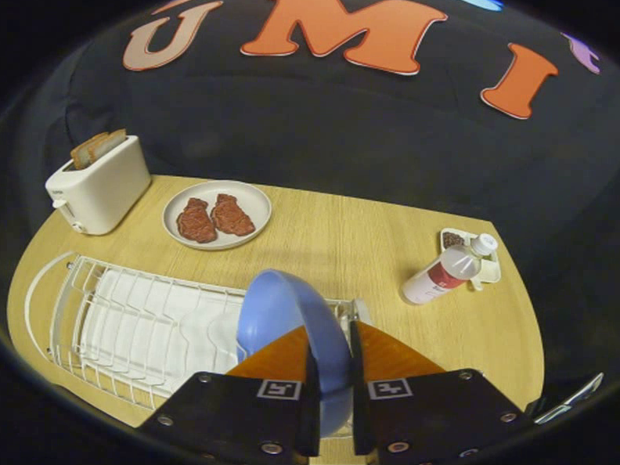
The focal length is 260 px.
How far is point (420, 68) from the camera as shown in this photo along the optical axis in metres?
0.312

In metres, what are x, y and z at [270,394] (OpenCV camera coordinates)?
(-0.014, 0.061, 0.068)

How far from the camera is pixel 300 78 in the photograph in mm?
358

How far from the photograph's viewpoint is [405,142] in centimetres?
44.4

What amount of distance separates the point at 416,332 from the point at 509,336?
229mm

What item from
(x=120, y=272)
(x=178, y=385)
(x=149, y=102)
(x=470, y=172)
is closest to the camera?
(x=178, y=385)

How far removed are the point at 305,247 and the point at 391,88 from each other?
0.347 metres

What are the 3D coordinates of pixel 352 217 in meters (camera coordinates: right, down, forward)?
(0.081, -0.034, 0.482)

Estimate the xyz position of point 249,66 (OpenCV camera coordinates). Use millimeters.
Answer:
(-110, -323, 341)

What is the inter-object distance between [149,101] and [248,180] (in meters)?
0.315

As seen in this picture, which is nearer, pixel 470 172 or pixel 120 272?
pixel 120 272

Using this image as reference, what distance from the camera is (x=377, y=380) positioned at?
78mm

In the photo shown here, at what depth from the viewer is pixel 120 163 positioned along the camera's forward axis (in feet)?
1.103

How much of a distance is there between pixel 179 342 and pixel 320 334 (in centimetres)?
25.7

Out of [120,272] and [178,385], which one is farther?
[120,272]

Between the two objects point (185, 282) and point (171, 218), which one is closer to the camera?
point (185, 282)

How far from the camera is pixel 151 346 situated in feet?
0.843

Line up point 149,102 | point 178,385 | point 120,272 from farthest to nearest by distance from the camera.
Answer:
point 149,102
point 120,272
point 178,385

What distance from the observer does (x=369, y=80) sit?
1.145 feet

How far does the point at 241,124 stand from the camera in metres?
0.440

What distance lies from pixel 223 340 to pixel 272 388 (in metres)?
0.256

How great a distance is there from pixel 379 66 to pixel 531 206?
1.960 feet

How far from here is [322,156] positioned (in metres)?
0.491
